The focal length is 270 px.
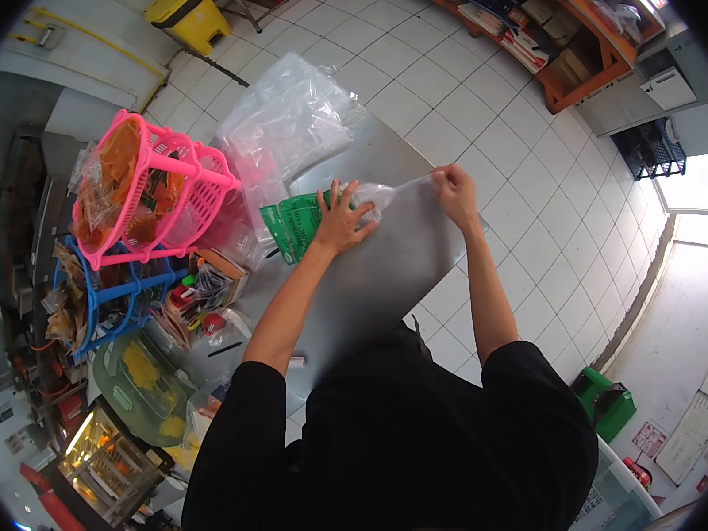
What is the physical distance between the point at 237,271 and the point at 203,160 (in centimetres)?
30.1

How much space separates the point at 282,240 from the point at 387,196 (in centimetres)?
25.4

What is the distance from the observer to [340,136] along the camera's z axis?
588 mm

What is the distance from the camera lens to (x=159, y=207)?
472 millimetres

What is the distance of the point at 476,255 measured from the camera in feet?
1.489

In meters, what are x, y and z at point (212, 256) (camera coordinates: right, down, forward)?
(-0.347, -0.023, 0.601)

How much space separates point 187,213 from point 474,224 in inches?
25.59

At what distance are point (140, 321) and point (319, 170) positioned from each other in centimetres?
69.1

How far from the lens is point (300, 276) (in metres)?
0.476

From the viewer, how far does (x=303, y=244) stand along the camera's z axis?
61.2cm

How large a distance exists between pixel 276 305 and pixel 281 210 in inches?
10.35

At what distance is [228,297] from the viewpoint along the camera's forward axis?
592 mm

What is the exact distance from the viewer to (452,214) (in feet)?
1.569

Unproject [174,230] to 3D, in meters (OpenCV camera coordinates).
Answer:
(-0.474, -0.096, 0.601)

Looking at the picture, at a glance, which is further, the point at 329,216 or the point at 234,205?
the point at 234,205

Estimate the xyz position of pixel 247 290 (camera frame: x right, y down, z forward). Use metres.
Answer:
(-0.285, 0.066, 0.685)

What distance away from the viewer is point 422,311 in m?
1.554

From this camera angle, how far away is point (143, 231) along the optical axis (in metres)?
0.469

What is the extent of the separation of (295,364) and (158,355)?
532 millimetres
